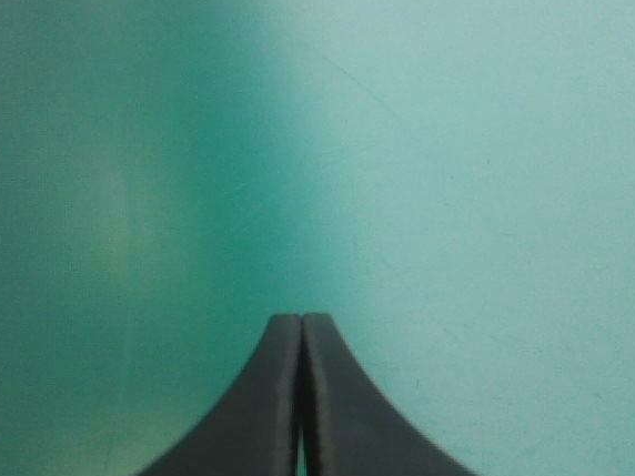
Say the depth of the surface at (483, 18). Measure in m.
Roughly 0.481 meters.
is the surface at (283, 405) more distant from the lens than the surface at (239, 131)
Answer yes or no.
No.
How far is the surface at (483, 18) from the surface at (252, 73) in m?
Roughly 0.209 meters.
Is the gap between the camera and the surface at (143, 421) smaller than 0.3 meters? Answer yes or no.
No.
